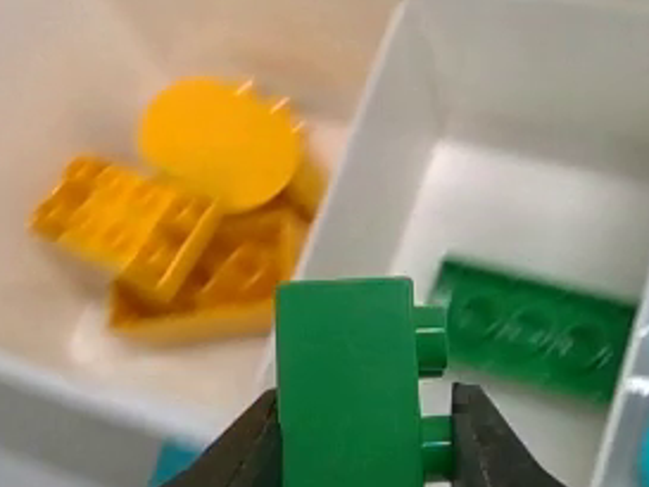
I'm checking: pixel (205, 407) further than 240 mm from the camera? (yes/no)
Yes

How far from the camera would you say pixel (338, 310) is, in millimeters? Number only.
131

please estimate depth for pixel (269, 333)
Report lengths in millimeters. Number only.
312

What's the depth of pixel (507, 286) in this frame, in millimeters? Number only.
277

I want to know how far pixel (74, 13) is from the camera. Report lengths in millimeters. Number only.
312

What's the z-distance of pixel (438, 34) from the camera, in millimeters? Number only.
277

Where along the depth axis is pixel (476, 124), counting from the camera, in millimeters? Number only.
311

